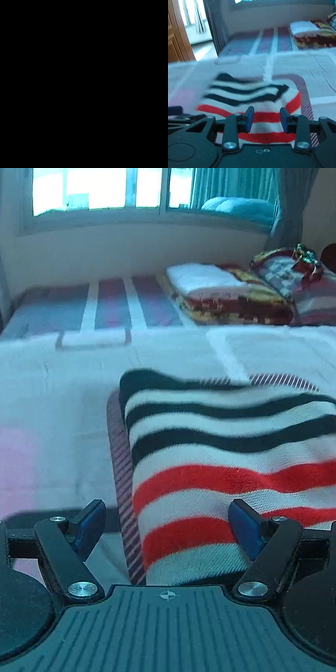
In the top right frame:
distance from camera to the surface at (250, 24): 5.6 feet
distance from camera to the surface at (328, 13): 4.4 feet
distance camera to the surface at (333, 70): 1.0 feet
